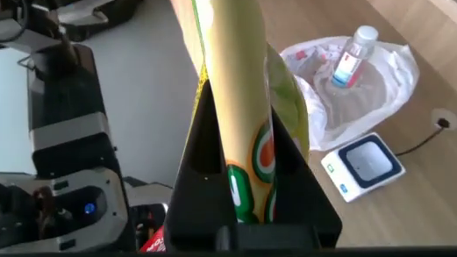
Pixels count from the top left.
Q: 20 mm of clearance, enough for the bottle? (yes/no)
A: no
